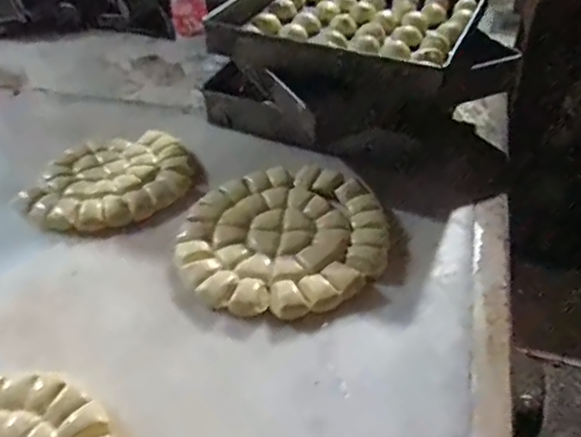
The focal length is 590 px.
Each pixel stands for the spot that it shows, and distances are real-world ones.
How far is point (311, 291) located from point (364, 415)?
0.581ft

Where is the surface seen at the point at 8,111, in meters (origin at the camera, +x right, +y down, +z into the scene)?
(-0.553, -0.210, 1.151)

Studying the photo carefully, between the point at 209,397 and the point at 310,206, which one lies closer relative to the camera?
the point at 209,397

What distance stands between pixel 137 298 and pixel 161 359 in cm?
11.1

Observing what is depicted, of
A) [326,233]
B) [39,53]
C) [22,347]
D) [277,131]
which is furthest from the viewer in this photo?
[39,53]

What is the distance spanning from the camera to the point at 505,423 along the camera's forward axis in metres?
0.631

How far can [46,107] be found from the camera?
115.9 cm

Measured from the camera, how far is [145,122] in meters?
1.131

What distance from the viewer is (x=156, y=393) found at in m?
0.660

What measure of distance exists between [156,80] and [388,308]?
2.605 feet

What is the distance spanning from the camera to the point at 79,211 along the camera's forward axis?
88.8 centimetres

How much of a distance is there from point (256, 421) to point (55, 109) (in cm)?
79.8

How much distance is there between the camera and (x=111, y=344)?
0.727 m

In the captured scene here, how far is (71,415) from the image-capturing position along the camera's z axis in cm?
62.8

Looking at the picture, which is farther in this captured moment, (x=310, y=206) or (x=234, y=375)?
(x=310, y=206)

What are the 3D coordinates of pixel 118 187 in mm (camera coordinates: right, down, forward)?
(-271, -48, 924)

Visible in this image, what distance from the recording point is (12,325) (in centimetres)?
75.7

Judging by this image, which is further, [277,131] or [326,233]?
[277,131]

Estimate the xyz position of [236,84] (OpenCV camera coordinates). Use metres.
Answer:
(-0.097, -0.242, 1.064)

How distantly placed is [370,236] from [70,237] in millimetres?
441

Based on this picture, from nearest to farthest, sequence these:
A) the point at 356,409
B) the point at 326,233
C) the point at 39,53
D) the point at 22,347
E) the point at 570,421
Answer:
the point at 356,409 → the point at 22,347 → the point at 326,233 → the point at 39,53 → the point at 570,421

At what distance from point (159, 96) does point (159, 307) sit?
0.665 m

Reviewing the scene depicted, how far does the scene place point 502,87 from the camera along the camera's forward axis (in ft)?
3.575
